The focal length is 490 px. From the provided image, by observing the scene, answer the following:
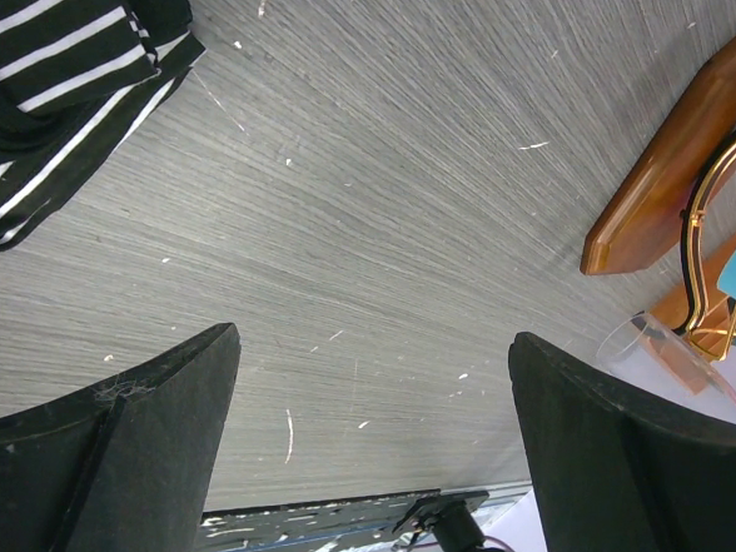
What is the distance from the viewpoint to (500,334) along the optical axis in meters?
0.45

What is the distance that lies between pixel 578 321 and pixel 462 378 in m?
0.15

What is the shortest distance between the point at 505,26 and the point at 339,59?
0.09 meters

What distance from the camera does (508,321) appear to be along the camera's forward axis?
0.43 metres

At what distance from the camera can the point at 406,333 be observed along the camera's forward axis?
0.37 metres

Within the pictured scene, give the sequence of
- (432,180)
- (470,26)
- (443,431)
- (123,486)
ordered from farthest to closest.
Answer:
(443,431) > (432,180) > (470,26) > (123,486)

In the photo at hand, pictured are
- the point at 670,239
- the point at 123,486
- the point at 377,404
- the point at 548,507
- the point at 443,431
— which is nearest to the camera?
the point at 123,486

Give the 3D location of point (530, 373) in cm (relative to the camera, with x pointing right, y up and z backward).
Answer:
(4.3, -2.6, -12.8)

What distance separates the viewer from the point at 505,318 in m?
0.43

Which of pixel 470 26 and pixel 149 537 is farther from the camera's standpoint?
pixel 470 26

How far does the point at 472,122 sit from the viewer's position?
26.3 cm

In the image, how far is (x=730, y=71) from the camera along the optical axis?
1.063 feet

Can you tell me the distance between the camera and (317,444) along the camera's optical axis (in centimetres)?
41.4

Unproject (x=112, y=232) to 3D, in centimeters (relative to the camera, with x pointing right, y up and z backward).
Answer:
(-10.8, 1.8, -20.8)

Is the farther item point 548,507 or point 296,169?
point 296,169

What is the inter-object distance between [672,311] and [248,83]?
58.4cm

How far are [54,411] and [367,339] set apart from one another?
27.2cm

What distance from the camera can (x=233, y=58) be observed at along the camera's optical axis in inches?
7.32

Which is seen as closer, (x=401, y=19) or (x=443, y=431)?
(x=401, y=19)

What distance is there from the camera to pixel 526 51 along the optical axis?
250 mm

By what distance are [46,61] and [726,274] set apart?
0.33 metres

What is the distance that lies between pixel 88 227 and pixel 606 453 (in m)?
0.20

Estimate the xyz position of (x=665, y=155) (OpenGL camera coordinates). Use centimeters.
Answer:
(22.1, 8.9, -35.6)
